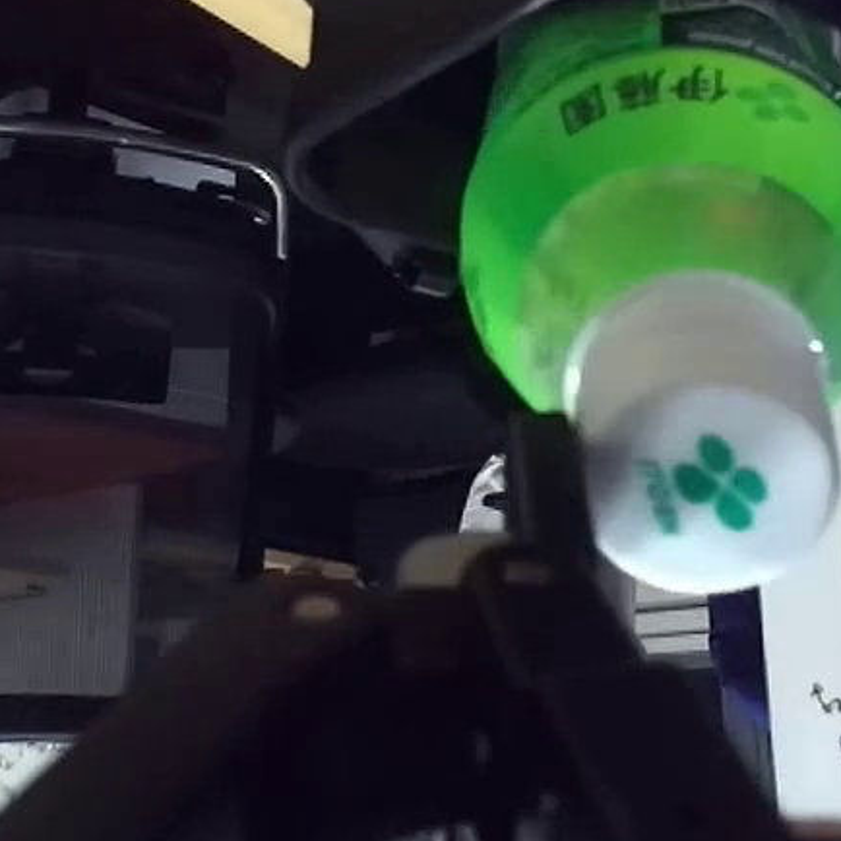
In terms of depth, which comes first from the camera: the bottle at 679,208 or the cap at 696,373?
cap
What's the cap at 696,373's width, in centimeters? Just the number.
2.7
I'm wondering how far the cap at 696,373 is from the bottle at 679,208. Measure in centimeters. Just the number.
3.3
